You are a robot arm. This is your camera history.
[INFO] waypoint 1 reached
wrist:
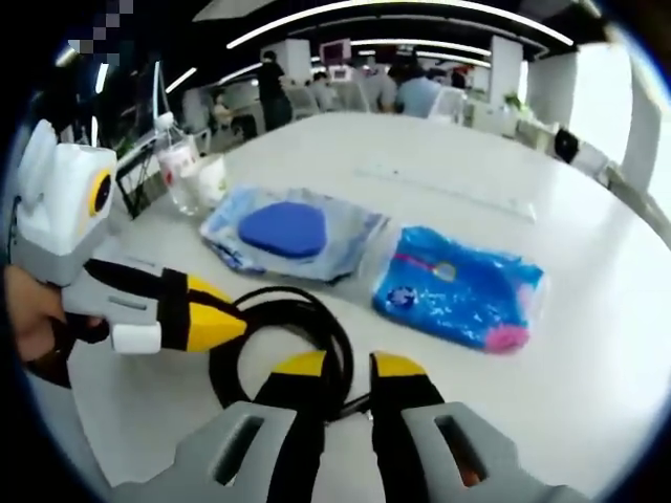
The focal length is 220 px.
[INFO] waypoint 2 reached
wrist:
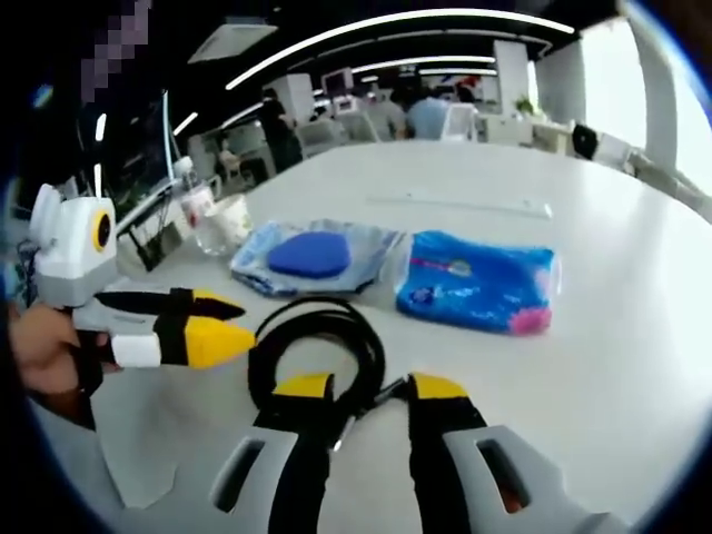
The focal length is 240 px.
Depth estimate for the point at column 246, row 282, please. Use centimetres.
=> Approximately 26.3 centimetres.
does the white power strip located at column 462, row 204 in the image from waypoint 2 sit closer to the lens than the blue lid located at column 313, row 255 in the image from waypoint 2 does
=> No.
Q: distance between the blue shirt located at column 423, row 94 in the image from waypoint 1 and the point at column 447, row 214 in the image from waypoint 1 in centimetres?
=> Approximately 183.0 centimetres.
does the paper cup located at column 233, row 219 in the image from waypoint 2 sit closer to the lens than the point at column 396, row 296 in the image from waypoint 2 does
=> No.
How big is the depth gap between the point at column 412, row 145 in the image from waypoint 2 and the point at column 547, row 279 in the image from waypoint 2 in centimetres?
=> Approximately 59.5 centimetres.
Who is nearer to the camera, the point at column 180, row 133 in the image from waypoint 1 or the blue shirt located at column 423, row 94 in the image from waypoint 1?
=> The point at column 180, row 133 in the image from waypoint 1.
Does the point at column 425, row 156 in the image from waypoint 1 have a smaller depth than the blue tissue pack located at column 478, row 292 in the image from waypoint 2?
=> No.
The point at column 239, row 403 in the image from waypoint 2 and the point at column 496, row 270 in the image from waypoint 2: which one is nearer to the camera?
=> The point at column 239, row 403 in the image from waypoint 2.
